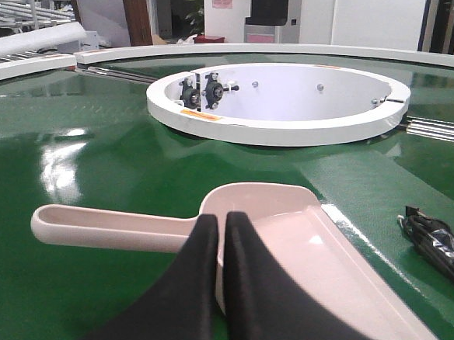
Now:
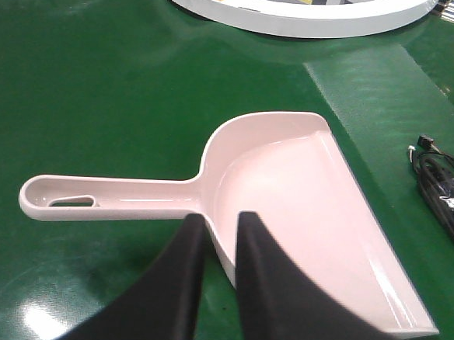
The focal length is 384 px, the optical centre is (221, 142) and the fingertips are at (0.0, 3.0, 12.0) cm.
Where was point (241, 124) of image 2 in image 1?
[235, 191]
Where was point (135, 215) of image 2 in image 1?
[136, 242]
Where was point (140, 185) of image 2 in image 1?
[141, 222]
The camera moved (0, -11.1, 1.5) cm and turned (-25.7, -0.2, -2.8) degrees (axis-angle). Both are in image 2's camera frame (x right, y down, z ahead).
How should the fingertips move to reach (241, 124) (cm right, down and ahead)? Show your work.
Match in image 1: (235, 191)
Lens distortion: small
Without the rotation = (235, 191) rotated by (25.7, 0.2, 2.8) degrees = (239, 15)
Parallax in y = 15 - 124 = -109 px
Pixels from centre = 15 - 142 = -127 px
Depth = (focal length · move down - pixels from centre · move ahead) / parallax = (384 · (-11.1) - (-127) · 1.5) / (-109) = (-4262.4 - (-190.5)) / (-109) = -4071.9 / (-109) = 37.4 cm
Right of the camera = (x - centre x) · depth / focal length = (241 - 221) · 37.4 / 384 = 1.9 cm
Down from the camera = (y - centre y) · depth / focal length = (124 - 142) · 37.4 / 384 = -1.8 cm
From the fingertips = (right, down, depth) - fingertips = (1.9, -1.8, 37.4) - (0.0, 3.0, 12.0) = (1.9, -4.8, 25.4) cm
Is that point where the fingertips would close? no
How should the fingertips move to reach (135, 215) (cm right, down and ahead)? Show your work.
Match in image 1: (136, 242)
Lens distortion: small
Without the rotation = (136, 242) rotated by (25.7, 0.2, 2.8) degrees = (138, 62)
Parallax in y = 62 - 215 = -153 px
Pixels from centre = 62 - 142 = -80 px
Depth = (focal length · move down - pixels from centre · move ahead) / parallax = (384 · (-11.1) - (-80) · 1.5) / (-153) = (-4262.4 - (-120)) / (-153) = -4142.4 / (-153) = 27.1 cm
Right of the camera = (x - centre x) · depth / focal length = (135 - 221) · 27.1 / 384 = -6.1 cm
Down from the camera = (y - centre y) · depth / focal length = (215 - 142) · 27.1 / 384 = 5.2 cm
From the fingertips = (right, down, depth) - fingertips = (-6.1, 5.2, 27.1) - (0.0, 3.0, 12.0) = (-6.1, 2.2, 15.1) cm
Is that point where the fingertips would close? no
